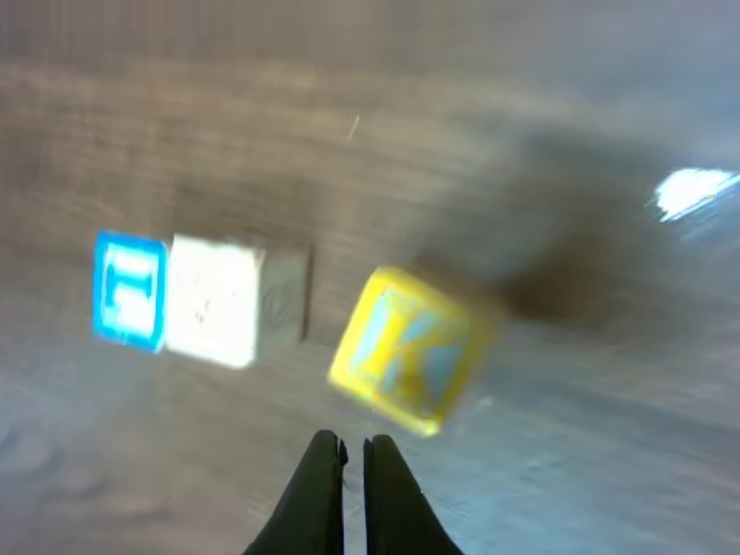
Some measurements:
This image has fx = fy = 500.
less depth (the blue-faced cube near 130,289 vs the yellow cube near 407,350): yellow cube
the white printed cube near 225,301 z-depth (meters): 0.133
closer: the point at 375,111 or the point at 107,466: point at 375,111
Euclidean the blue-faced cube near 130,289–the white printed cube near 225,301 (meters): 0.035
